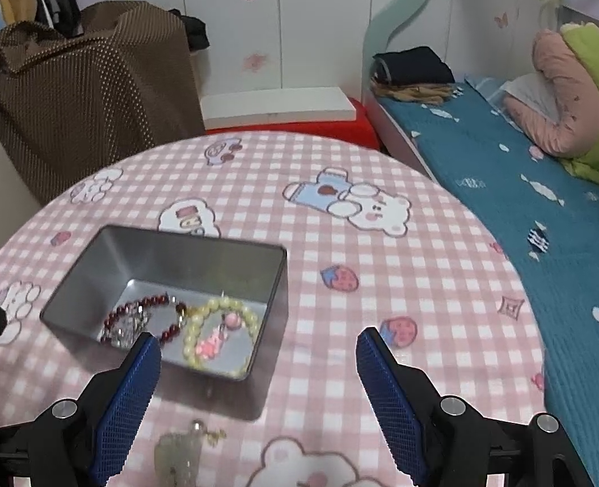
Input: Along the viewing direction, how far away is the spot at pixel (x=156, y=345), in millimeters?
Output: 107 mm
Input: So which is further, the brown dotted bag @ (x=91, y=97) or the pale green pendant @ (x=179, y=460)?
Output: The brown dotted bag
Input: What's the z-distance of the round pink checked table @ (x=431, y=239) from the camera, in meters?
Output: 0.325 m
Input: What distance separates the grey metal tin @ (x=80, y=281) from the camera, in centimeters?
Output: 21.4 cm
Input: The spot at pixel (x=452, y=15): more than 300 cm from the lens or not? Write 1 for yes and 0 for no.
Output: 0
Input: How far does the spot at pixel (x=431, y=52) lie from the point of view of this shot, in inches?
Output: 50.3 in
